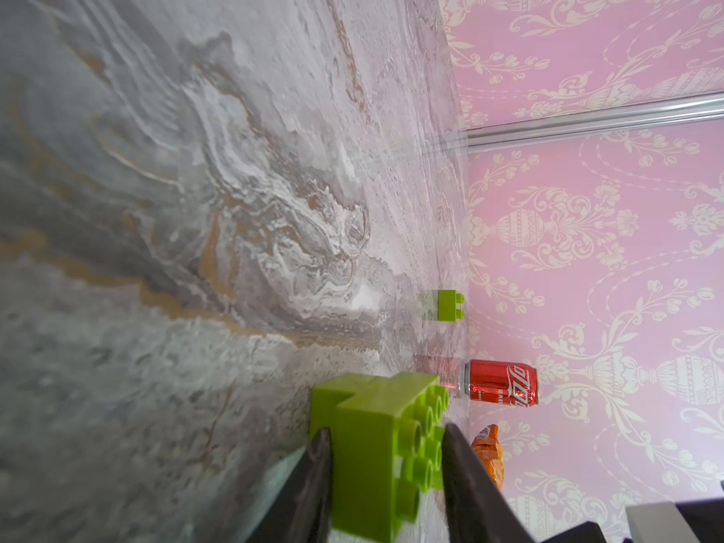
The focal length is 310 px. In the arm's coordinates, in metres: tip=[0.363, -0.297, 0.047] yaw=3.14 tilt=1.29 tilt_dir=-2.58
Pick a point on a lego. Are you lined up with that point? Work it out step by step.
Lego: at (379, 415)
Spot straight below the gripper: (390, 439)
Error right in the picture ≈ -0.011 m
Error up in the picture ≈ 0.010 m
Picture right, in the arm's axes = (cos(yaw), sin(yaw)) = (cos(3.14), sin(3.14)) = (-1.000, 0.002)
Picture up, in the arm's axes = (-sin(yaw), cos(yaw)) = (-0.002, -1.000)
Move = error right · picture right + error up · picture up = -0.011 · (-1.000, 0.002) + 0.010 · (-0.002, -1.000) = (0.011, -0.010) m
Target = tip + move = (0.363, -0.297) + (0.011, -0.010) = (0.374, -0.307) m
Distance to move = √(0.011² + (-0.010)²) = 0.015 m
Lined up (within 0.02 m)? 0.015 < 0.02, so yes
